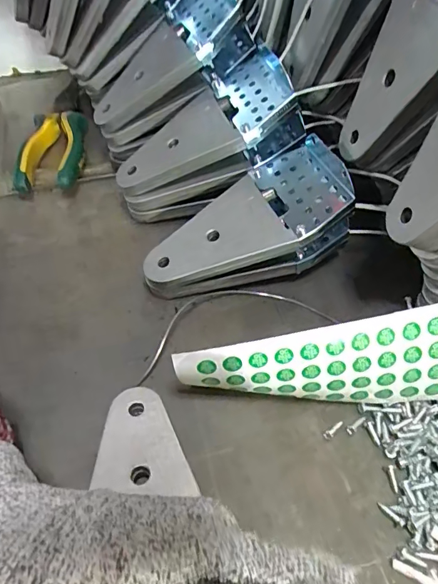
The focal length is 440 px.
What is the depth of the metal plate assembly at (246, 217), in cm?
29.7
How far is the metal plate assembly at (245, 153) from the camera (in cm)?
32.5
